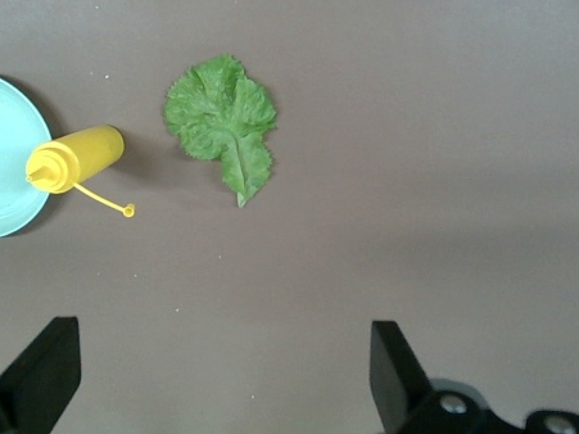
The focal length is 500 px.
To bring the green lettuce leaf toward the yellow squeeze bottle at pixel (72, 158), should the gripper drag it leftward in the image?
Yes
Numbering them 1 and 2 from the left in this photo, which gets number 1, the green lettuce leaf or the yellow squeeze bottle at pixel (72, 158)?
The yellow squeeze bottle
